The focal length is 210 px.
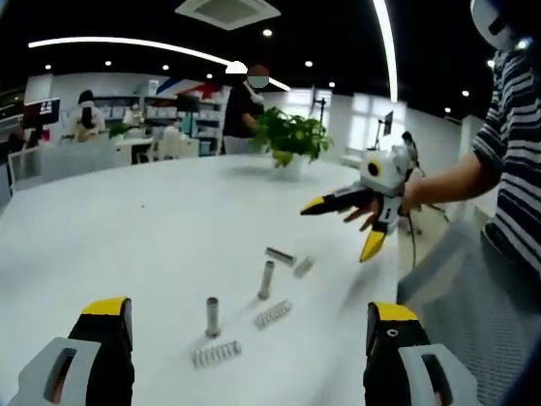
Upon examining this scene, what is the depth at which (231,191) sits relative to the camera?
26.37 inches

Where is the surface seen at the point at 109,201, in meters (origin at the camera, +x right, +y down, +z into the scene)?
(-0.458, -0.007, 0.457)

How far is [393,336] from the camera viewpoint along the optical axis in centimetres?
6.4

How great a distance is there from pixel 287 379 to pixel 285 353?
3.4cm

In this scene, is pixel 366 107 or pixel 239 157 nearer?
pixel 239 157

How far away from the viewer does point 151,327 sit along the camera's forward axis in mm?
172

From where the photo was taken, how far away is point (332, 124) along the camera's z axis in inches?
179.54

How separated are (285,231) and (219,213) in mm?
173

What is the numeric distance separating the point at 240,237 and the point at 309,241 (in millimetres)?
143

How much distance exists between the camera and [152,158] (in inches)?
98.90

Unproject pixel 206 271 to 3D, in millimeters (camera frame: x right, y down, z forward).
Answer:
(-96, 104, 289)

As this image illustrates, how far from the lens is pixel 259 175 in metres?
0.958

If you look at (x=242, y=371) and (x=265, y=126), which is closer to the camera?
(x=242, y=371)

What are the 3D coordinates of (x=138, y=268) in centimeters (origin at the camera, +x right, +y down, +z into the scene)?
(-20.1, 10.1, 25.8)

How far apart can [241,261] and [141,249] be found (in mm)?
179

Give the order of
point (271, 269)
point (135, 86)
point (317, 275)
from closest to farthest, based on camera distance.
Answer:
point (271, 269) < point (317, 275) < point (135, 86)

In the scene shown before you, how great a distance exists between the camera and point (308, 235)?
1.465ft

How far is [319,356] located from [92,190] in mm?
781

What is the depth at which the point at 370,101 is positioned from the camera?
3.945m

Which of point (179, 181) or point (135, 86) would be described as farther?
point (135, 86)

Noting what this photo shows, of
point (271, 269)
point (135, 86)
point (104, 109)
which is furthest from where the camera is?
point (135, 86)

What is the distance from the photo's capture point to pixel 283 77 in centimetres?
463.6

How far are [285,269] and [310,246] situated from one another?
9.5 cm
